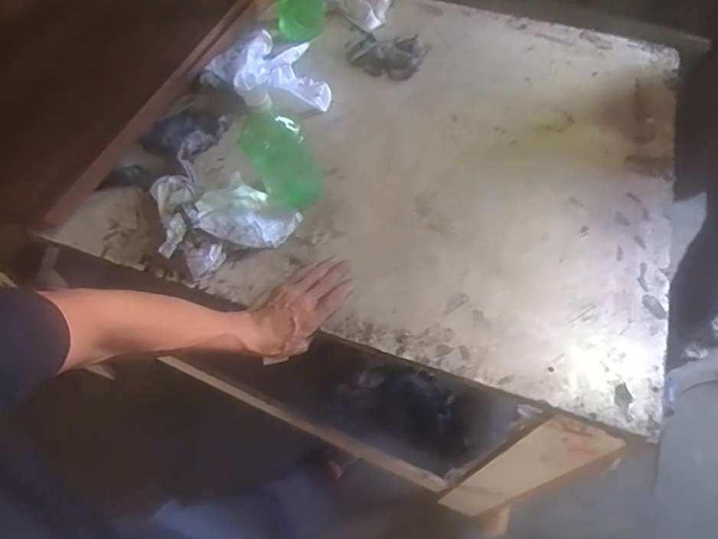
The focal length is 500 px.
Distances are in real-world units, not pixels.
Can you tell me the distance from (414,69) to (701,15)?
0.747 metres

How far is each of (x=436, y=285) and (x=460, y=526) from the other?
81.6 cm

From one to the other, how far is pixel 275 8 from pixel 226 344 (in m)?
0.795

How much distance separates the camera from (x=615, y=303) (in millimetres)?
693

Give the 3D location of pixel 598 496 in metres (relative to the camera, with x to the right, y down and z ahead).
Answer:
(0.631, 0.597, 1.324)

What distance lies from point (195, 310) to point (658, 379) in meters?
0.568

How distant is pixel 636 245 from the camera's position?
0.740 m

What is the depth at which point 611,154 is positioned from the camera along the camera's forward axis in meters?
0.843

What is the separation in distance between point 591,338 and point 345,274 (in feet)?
1.114

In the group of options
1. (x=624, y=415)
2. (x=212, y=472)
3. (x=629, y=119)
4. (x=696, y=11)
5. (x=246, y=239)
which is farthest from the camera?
(x=212, y=472)

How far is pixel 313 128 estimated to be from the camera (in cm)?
91.0

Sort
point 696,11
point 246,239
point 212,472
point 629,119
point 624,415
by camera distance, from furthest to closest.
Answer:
point 212,472 → point 696,11 → point 629,119 → point 246,239 → point 624,415

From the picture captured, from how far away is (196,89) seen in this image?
950 millimetres

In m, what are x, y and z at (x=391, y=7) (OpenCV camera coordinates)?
(0.070, -0.562, 1.080)

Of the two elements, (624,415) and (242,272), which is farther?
(242,272)

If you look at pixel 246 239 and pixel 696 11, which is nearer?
pixel 246 239

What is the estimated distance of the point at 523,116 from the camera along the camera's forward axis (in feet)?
2.899

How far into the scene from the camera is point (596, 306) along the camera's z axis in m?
0.689

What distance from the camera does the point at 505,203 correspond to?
0.782 meters

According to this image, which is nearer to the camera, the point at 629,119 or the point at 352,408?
the point at 629,119

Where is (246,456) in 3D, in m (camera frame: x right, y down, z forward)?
(-0.315, 0.522, 1.405)

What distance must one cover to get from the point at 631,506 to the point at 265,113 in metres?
1.358

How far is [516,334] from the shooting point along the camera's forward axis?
2.176 feet
